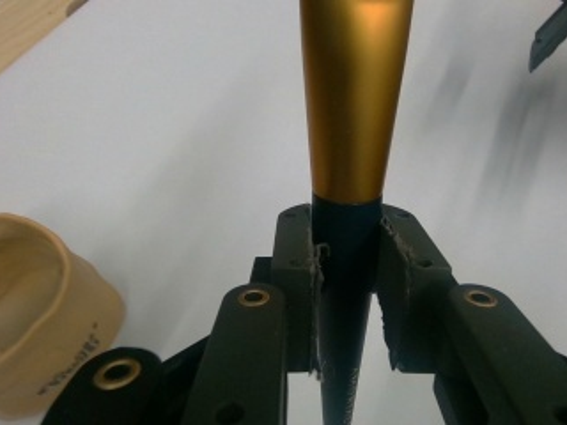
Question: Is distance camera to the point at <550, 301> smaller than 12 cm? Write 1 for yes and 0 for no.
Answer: 0

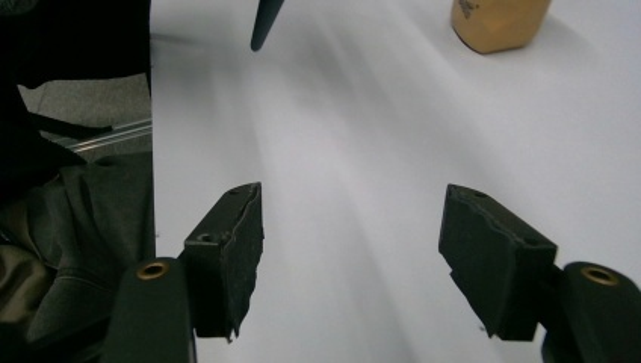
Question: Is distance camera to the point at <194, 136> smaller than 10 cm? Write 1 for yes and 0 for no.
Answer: 0

